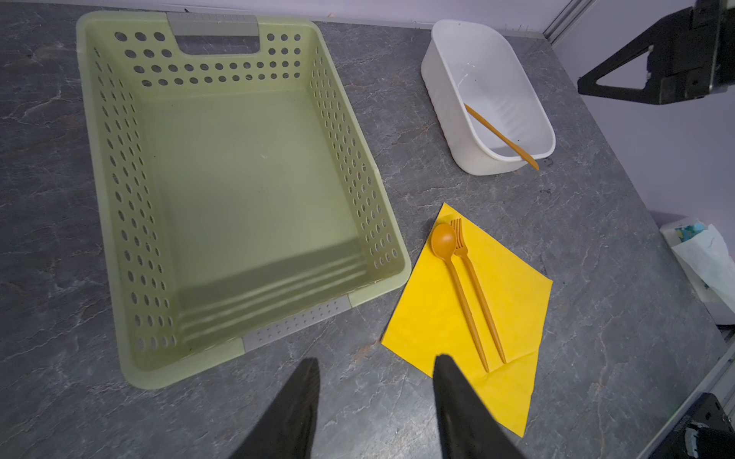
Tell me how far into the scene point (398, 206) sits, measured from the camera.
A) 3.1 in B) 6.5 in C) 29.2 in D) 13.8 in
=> D
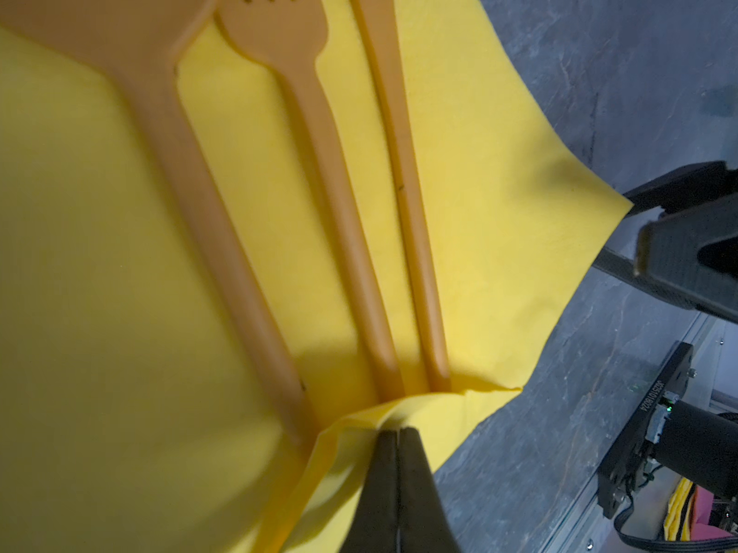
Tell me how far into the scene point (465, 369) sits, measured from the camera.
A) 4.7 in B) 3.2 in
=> A
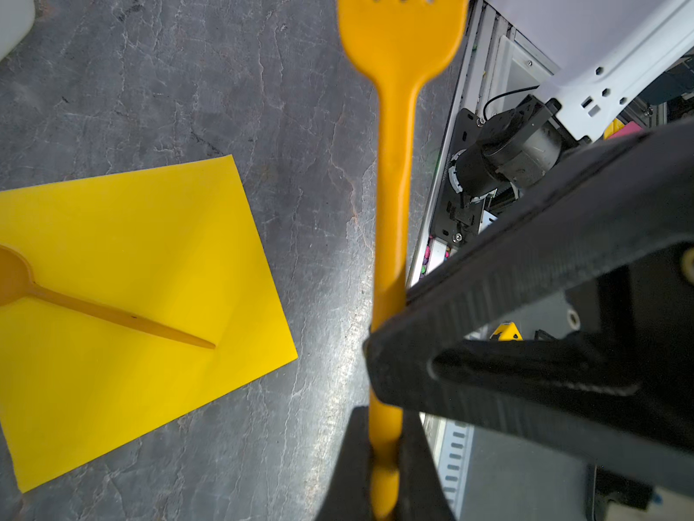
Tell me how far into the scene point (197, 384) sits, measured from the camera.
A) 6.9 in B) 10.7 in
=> B
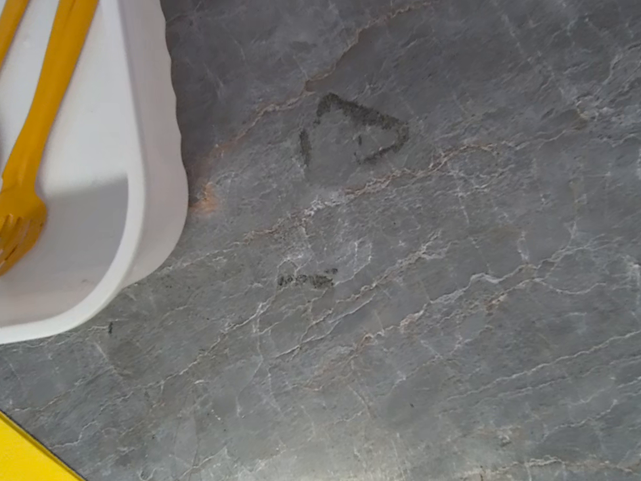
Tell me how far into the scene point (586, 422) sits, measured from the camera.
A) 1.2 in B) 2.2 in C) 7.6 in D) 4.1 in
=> C
